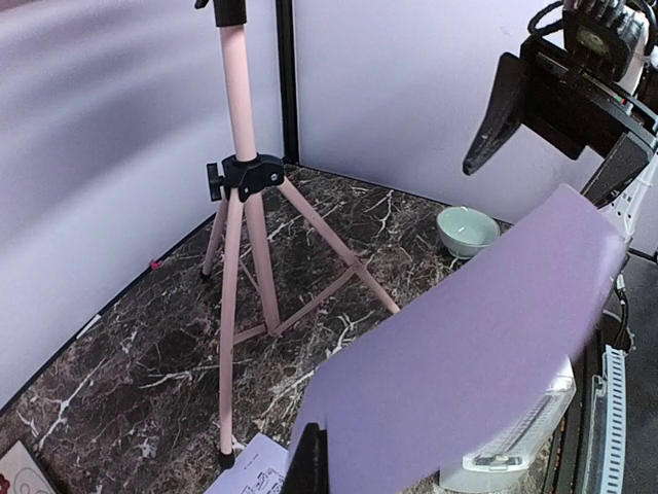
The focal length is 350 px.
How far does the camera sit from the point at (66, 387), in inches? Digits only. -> 16.1
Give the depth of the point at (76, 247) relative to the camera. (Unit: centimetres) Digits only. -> 47.4
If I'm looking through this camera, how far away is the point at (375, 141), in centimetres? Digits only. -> 83.9
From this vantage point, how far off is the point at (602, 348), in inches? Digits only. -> 17.2
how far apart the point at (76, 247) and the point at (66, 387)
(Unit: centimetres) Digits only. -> 22.1
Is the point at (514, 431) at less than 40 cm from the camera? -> yes
